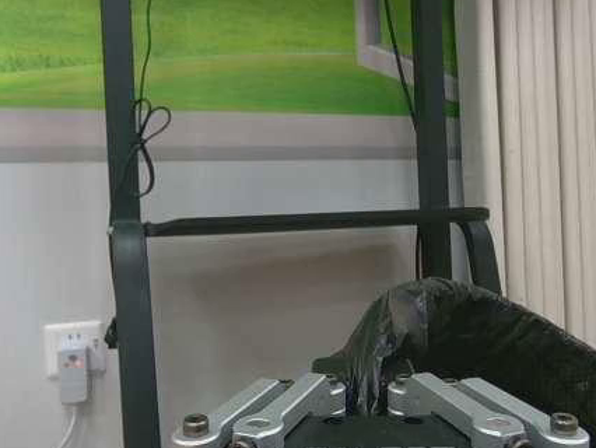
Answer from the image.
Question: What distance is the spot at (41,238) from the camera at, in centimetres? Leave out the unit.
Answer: 90.1

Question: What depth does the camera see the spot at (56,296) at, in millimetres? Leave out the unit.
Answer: 905

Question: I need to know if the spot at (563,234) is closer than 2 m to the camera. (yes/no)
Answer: Yes.

